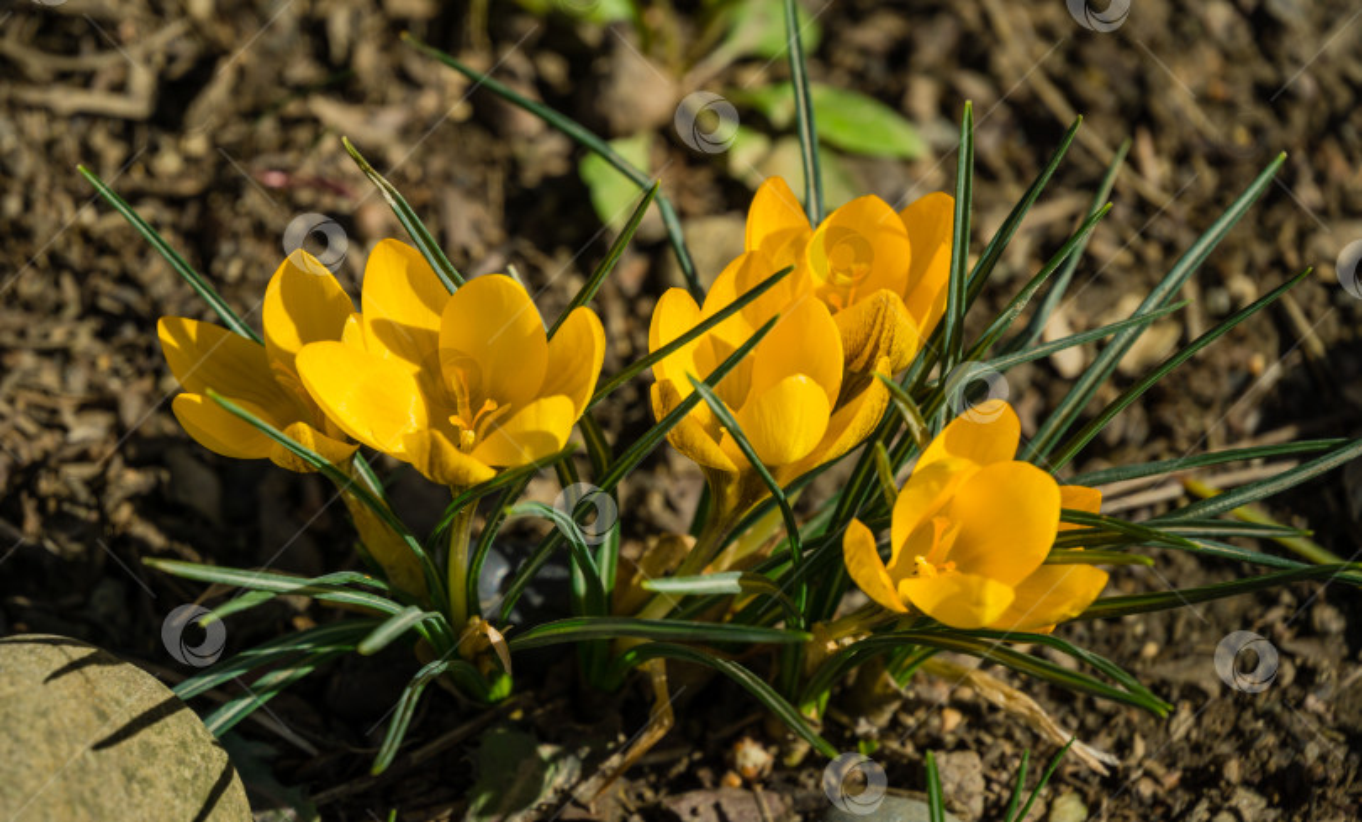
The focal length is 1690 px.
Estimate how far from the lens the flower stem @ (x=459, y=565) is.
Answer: Roughly 33.4 centimetres.
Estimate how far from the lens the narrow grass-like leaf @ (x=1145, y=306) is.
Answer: Roughly 36.1 centimetres.
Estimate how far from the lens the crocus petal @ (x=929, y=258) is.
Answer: Roughly 31.9 centimetres.
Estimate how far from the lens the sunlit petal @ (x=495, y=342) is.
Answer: Roughly 30.7 centimetres.
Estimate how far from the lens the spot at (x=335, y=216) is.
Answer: Roughly 48.5 centimetres.
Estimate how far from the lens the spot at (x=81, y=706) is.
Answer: Roughly 31.1 centimetres.
